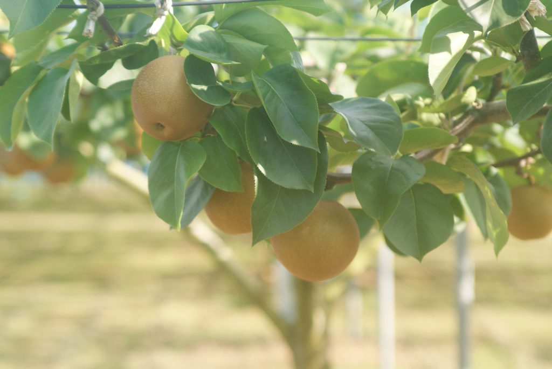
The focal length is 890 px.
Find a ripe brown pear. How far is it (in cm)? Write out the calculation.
Position in the image: (319, 243)
Opposite edges: (284, 266), (354, 220)
Apparent span = √((354 - 284)² + (266 - 220)²) = 84 px
Physical span ≈ 9.3 cm
Depth = focal length · physical span / apparent span = 890 · 9.3 / 84 = 98.5 cm
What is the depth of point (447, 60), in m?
0.92
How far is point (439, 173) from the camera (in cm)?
99.9
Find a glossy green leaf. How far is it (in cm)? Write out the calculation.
Position in the image: (285, 201)
Opposite edges: (253, 231), (327, 162)
Apparent span = √((327 - 253)² + (231 - 162)²) = 101 px
Physical span ≈ 10.2 cm
Depth = focal length · physical span / apparent span = 890 · 10.2 / 101 = 89.9 cm
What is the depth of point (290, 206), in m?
0.90
